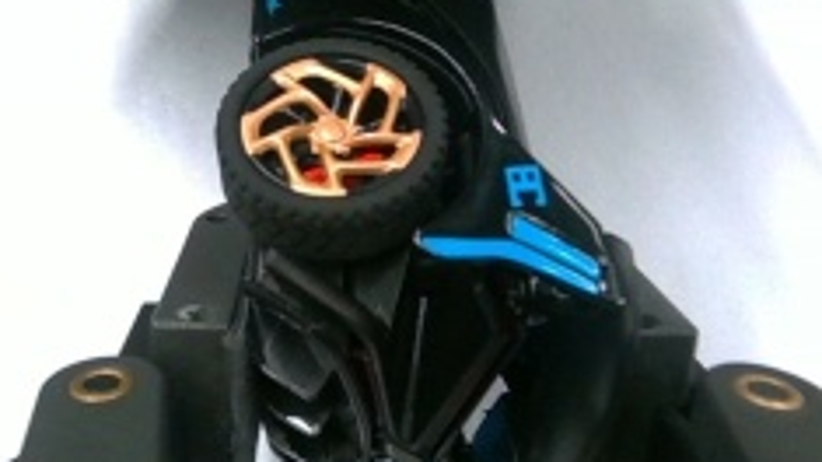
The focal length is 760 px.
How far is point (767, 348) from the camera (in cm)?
12.4
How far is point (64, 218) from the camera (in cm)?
14.7
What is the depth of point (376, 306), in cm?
7.7
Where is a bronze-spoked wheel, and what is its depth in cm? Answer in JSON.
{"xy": [334, 124], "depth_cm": 8.2}
